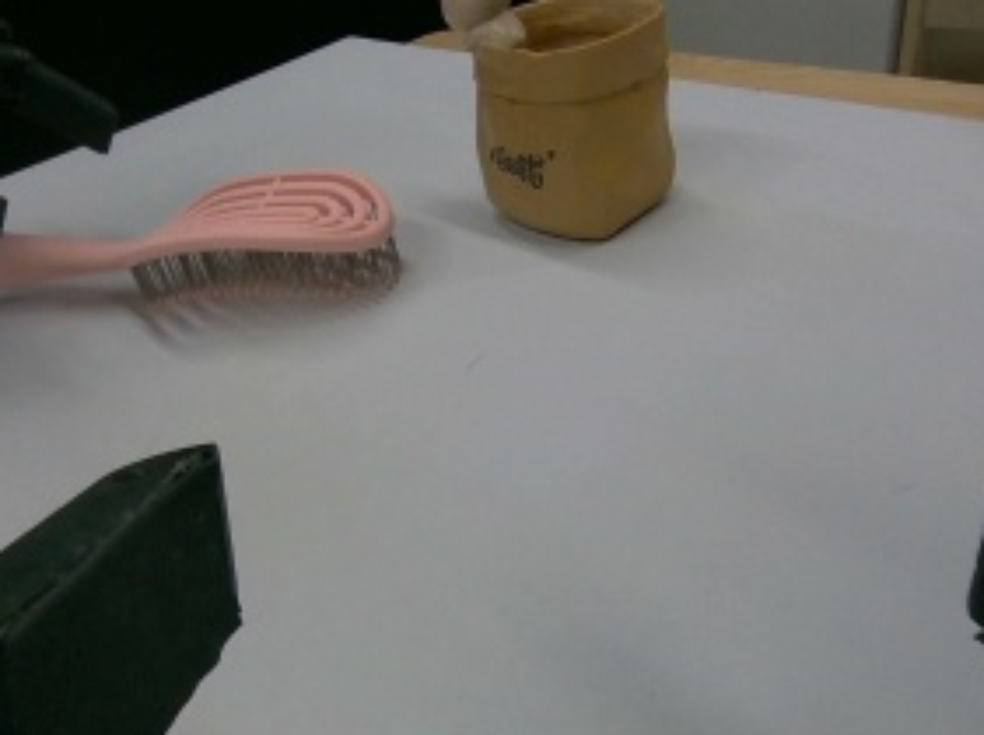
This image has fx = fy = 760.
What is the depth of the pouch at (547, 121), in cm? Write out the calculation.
True span ≈ 7.5 cm
Edge pixels: (479, 126), (668, 114)
Span in pixels = √((668 − 479)² + (126 − 114)²) = 189 px
Distance = focal length × true span ÷ span in pixels = 760 × 7.5 ÷ 189 = 30.2 cm
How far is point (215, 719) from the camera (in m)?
0.177
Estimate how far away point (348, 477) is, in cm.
23.3
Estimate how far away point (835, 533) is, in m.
0.187
